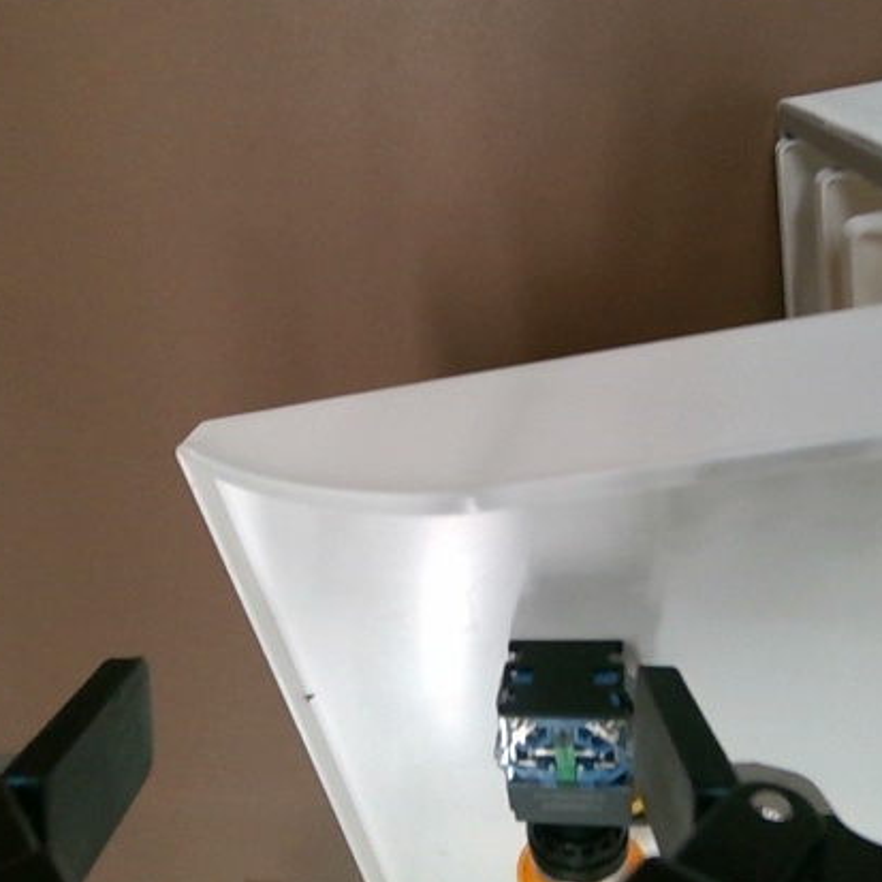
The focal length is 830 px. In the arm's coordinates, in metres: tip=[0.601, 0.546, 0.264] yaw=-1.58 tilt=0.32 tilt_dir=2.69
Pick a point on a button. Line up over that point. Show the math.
Button: at (567, 731)
Going straight down, the gripper lands at: (444, 509)
Error right in the image ≈ 0.034 m
Error up in the image ≈ -0.049 m
Image right, in the arm's axes = (cos(yaw), sin(yaw)) = (cos(-1.58), sin(-1.58)) = (-0.009, -1.000)
Image up, in the arm's axes = (-sin(yaw), cos(yaw)) = (1.000, -0.009)
Move = error right · image right + error up · image up = 0.034 · (-0.009, -1.000) + (-0.049) · (1.000, -0.009) = (-0.049, -0.034) m
Target = tip + move = (0.601, 0.546) + (-0.049, -0.034) = (0.552, 0.512) m
Distance to move = √((-0.049)² + (-0.034)²) = 0.060 m
Already lined up (within 0.02 m)? 0.060 ≥ 0.02, so no
